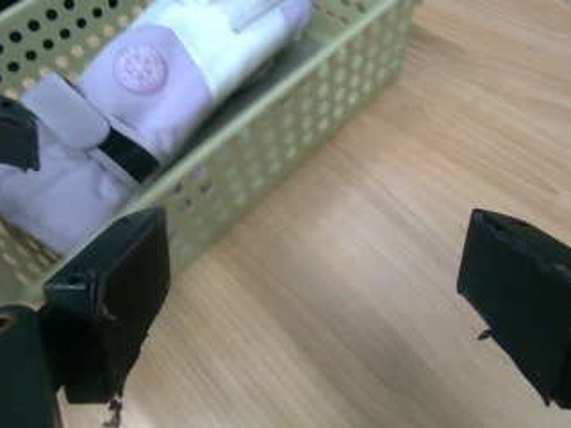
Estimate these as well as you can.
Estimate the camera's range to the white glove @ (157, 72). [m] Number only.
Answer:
0.228
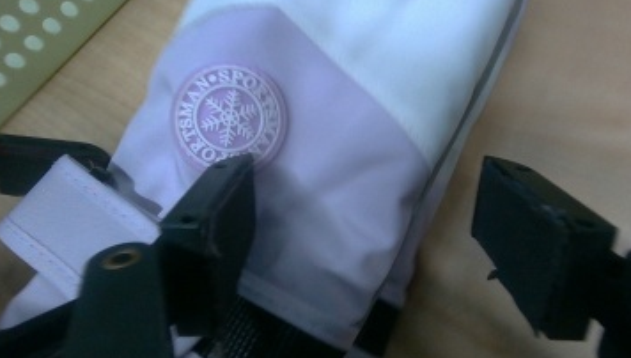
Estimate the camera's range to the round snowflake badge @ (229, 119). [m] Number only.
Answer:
0.099
